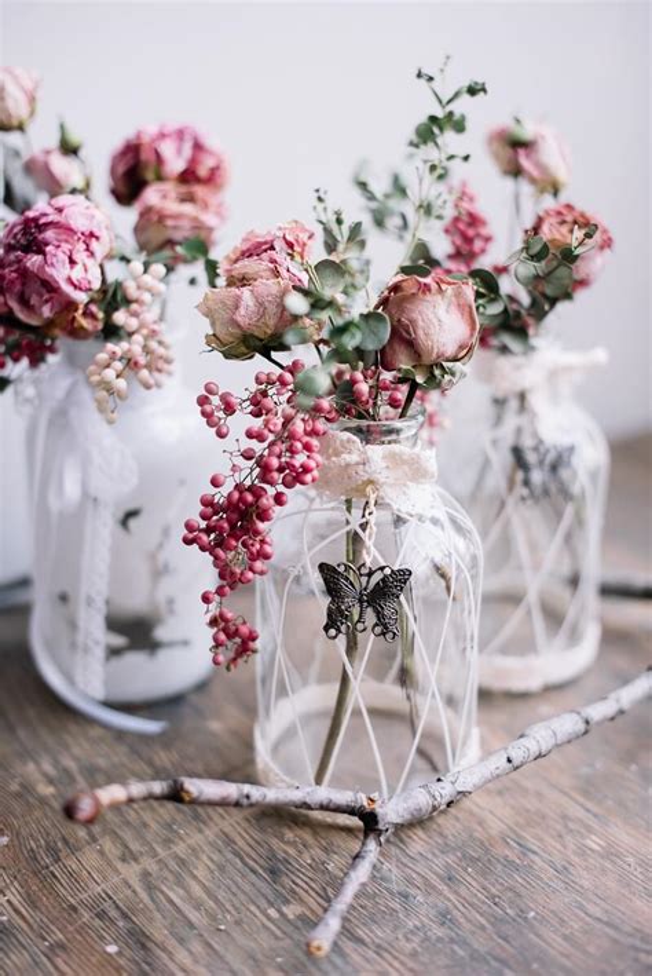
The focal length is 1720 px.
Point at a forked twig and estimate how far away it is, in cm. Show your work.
Location: (370, 805)
Opposite edges: (73, 818), (651, 694)
Span in pixels = sqrt((651 - 73)^2 + (818 - 694)^2) = 591 px
Real span: about 22.5 cm
Depth = focal length * real span / span in pixels = 1720 * 22.5 / 591 = 65.5 cm
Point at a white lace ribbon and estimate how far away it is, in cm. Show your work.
Location: (95, 505)
Opposite edges: (62, 359), (92, 717)
Span in pixels = sqrt((92 - 62)^2 + (717 - 359)^2) = 359 px
Real span: about 15.7 cm
Depth = focal length * real span / span in pixels = 1720 * 15.7 / 359 = 75.2 cm
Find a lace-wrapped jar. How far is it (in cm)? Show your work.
Location: (116, 544)
Opposite edges: (94, 340), (129, 728)
Span in pixels = sqrt((129 - 94)^2 + (728 - 340)^2) = 390 px
Real span: about 17.2 cm
Depth = focal length * real span / span in pixels = 1720 * 17.2 / 390 = 75.9 cm
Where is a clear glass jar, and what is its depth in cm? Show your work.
Location: (376, 658)
Opposite edges: (351, 785), (392, 421)
Span in pixels = sqrt((392 - 351)^2 + (785 - 421)^2) = 366 px
Real span: about 15.2 cm
Depth = focal length * real span / span in pixels = 1720 * 15.2 / 366 = 71.4 cm
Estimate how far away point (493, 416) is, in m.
0.821
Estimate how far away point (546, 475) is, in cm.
80.6
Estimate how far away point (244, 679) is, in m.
0.816
